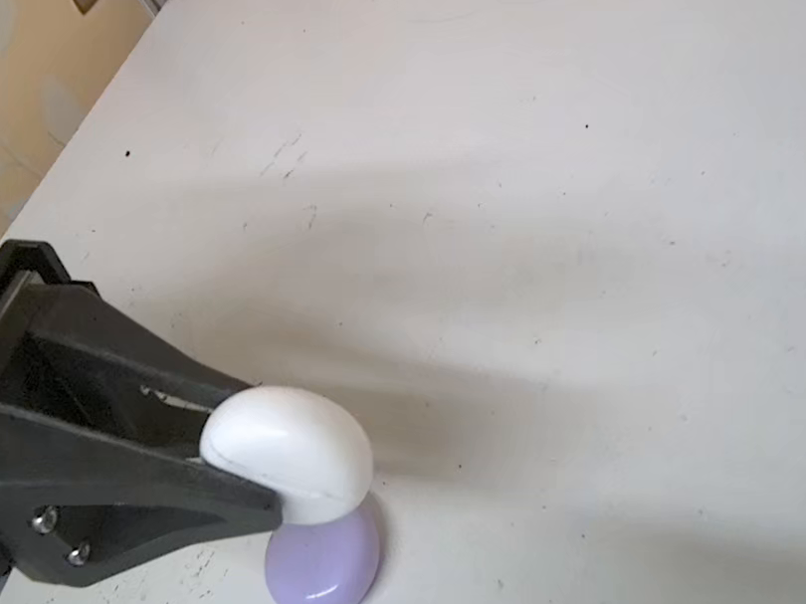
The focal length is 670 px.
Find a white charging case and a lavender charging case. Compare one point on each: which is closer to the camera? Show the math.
White charging case: at (286, 441), depth ≈ 17.9 cm
Lavender charging case: at (319, 566), depth ≈ 26.0 cm
Compare the depths: 17.9 < 26.0
Answer: white charging case
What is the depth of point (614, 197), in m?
0.31
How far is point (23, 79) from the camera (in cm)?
66.8
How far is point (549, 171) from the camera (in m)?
0.34
